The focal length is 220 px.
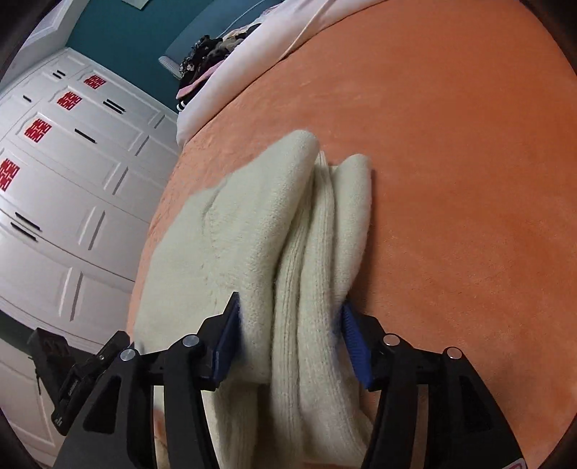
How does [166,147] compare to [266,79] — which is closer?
[266,79]

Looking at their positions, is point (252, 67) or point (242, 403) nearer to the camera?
point (242, 403)

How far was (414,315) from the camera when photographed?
0.329 feet

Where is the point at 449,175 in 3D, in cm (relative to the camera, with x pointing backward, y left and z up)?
(-11.4, -10.1, 4.4)

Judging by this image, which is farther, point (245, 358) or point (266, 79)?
point (266, 79)

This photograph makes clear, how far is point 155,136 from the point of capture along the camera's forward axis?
4.828ft

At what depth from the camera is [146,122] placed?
1.413m

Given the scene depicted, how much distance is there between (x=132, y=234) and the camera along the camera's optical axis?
1129mm

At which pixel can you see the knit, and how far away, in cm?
(288, 252), 12.0 cm

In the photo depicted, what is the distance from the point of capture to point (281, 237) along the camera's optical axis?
12.3cm

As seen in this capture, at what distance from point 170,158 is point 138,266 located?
95.0 cm

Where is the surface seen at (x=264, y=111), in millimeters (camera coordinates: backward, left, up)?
(-386, 52, 261)

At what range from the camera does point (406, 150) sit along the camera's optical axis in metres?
0.143

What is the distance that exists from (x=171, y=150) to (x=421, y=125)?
1.950m

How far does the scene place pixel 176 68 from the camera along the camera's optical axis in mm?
1191

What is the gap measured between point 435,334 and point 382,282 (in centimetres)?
4.4

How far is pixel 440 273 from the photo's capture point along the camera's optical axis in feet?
0.327

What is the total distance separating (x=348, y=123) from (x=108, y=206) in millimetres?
1443
